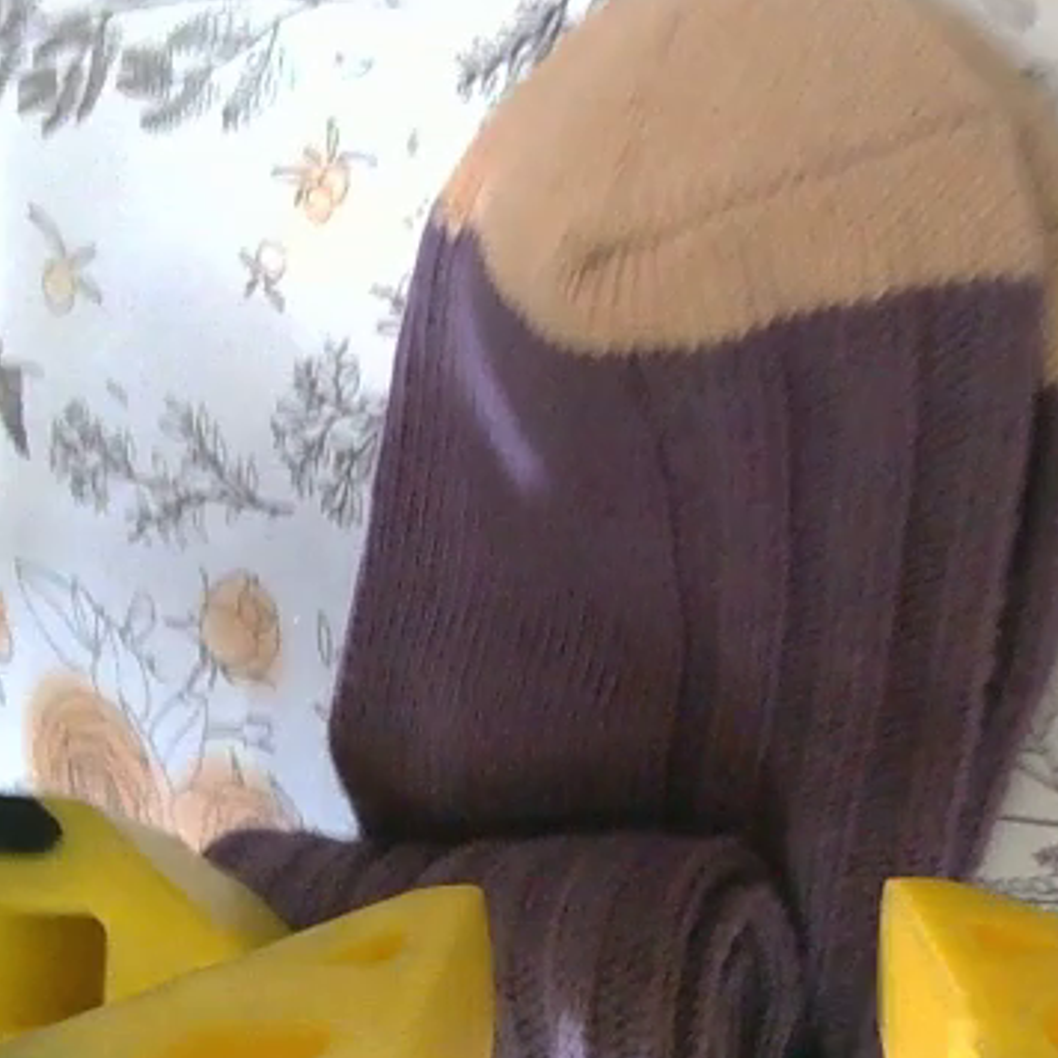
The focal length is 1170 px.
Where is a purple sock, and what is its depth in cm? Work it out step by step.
Location: (693, 583)
Endpoints: (376, 483), (1031, 708)
Apparent size = sqrt((1031 - 376)**2 + (708 - 483)**2) = 693 px
Actual size ~ 8.0 cm
Distance = focal length * actual size / apparent size = 1170 * 8.0 / 693 = 13.5 cm
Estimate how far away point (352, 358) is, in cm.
15.9
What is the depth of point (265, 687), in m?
0.180
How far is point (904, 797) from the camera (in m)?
0.117
